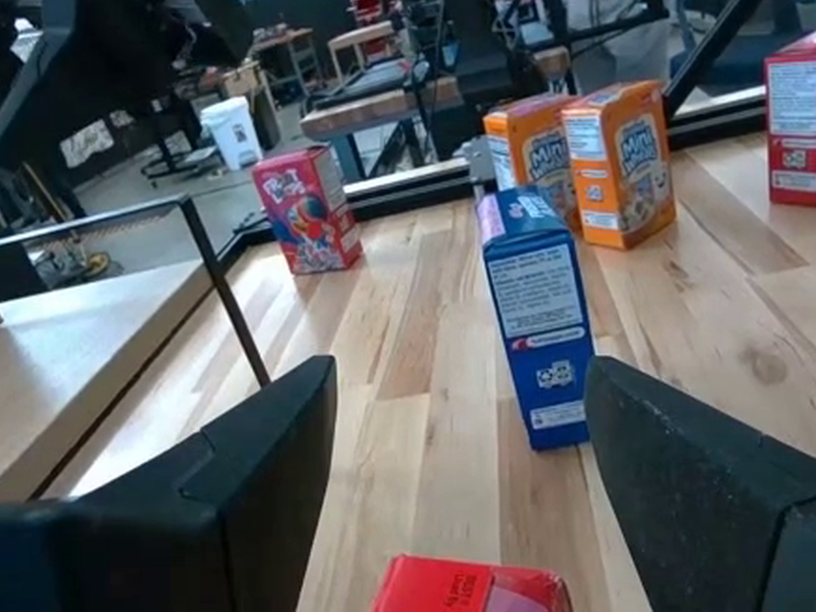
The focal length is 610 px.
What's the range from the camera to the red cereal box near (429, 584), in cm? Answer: Its depth is about 12.3 cm.
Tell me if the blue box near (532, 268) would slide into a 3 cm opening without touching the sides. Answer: Nope.
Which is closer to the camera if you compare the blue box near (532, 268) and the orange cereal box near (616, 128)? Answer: Looks like the blue box.
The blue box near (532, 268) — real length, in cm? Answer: I'd say 13.9 cm.
